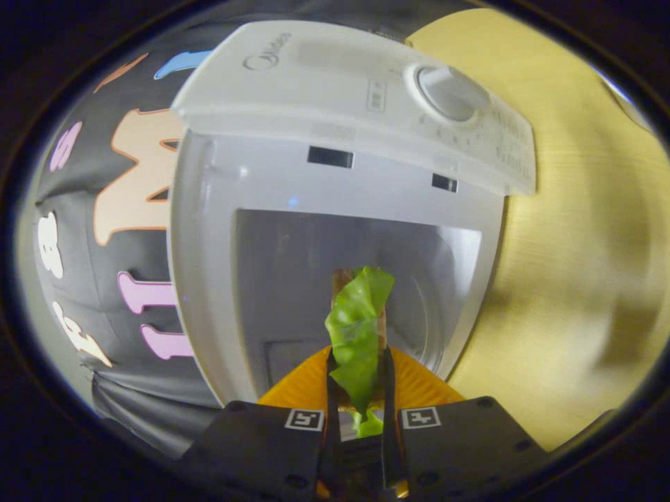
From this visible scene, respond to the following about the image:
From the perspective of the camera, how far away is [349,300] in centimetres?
13.1

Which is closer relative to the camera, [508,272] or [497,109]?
[497,109]

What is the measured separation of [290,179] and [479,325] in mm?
232

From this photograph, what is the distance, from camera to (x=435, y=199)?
0.430ft

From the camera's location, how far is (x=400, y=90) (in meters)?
0.07

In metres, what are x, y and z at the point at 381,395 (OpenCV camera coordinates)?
(0.022, 0.087, 0.093)

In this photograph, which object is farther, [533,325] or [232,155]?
[533,325]

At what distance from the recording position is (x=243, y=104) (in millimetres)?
60

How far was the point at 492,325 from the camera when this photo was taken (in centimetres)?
17.2

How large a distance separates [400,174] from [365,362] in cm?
12.0

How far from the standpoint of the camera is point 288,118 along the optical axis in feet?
0.24

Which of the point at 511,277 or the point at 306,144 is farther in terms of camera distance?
the point at 511,277

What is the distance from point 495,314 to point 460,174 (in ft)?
0.53

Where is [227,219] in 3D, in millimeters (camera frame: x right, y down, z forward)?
(-51, -17, 96)

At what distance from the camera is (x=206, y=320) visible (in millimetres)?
103

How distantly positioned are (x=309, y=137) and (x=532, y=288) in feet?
0.70

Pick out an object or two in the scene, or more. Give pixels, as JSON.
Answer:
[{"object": "control dial", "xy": [449, 90]}]

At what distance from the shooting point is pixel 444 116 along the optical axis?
0.260 ft
